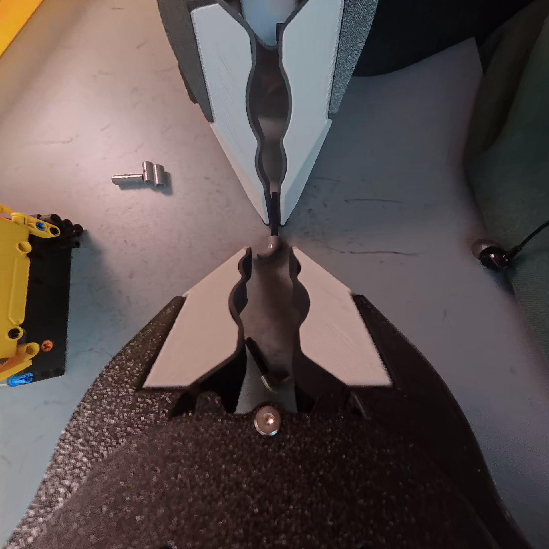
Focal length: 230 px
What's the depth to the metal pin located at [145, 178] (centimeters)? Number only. 16.8
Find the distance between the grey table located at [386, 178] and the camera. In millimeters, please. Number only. 160
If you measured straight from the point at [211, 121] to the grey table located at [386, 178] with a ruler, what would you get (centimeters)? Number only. 11.8
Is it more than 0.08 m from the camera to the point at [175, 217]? Yes
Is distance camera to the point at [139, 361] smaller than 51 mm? No
